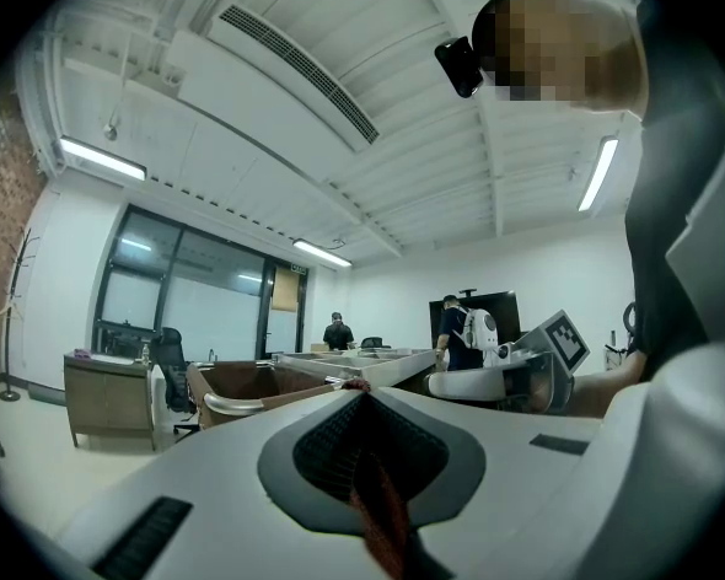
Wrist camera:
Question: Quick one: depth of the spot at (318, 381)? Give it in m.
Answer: Seen from the camera, the spot at (318, 381) lies at a depth of 0.465 meters.

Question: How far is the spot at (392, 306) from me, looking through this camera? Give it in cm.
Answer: The estimated depth of the spot at (392, 306) from the camera is 380.4 centimeters.

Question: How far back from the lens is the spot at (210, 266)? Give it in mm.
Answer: The distance between the lens and the spot at (210, 266) is 2674 millimeters.

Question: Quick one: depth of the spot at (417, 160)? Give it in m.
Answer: From the viewpoint of this photo, the spot at (417, 160) is 1.818 meters away.

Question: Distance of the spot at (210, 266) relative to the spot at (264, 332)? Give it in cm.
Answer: The direct distance between the spot at (264, 332) and the spot at (210, 266) works out to 154.5 centimeters.

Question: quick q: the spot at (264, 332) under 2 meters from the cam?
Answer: No

